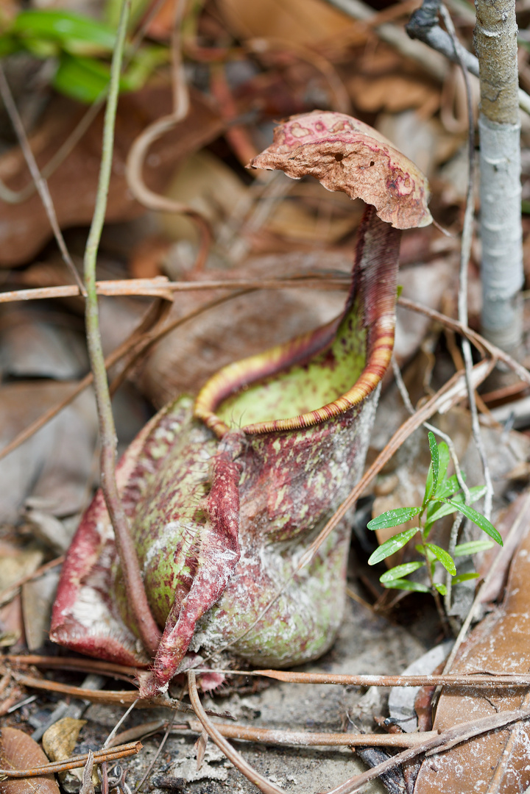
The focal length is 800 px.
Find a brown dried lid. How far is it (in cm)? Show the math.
Pixel: (350, 165)
Edge pixels: (275, 129), (428, 201)
Size in the image = sqrt((428 - 275)^2 + (201 - 129)^2) = 169 px
Real size: about 3.3 cm
Depth = focal length * real size / size in the image = 800 * 3.3 / 169 = 15.6 cm
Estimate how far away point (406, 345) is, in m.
0.216
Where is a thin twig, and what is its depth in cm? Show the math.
Pixel: (463, 261)
Edge pixels: (443, 7), (487, 515)
Size in the image = sqrt((487 - 443)^2 + (515 - 7)^2) = 510 px
Real size: about 11.8 cm
Depth = focal length * real size / size in the image = 800 * 11.8 / 510 = 18.5 cm
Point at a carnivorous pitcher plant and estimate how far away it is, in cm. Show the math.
Pixel: (253, 456)
Edge pixels: (146, 695), (397, 151)
Size in the image = sqrt((397 - 146)^2 + (695 - 151)^2) = 599 px
Real size: about 12.5 cm
Depth = focal length * real size / size in the image = 800 * 12.5 / 599 = 16.7 cm
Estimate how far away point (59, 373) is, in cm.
25.6
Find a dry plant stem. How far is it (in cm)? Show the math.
Pixel: (280, 736)
Edge pixels: (123, 731), (433, 734)
Size in the image = sqrt((433 - 123)^2 + (734 - 731)^2) = 310 px
Real size: about 5.8 cm
Depth = focal length * real size / size in the image = 800 * 5.8 / 310 = 15.0 cm
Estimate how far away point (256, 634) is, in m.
0.162
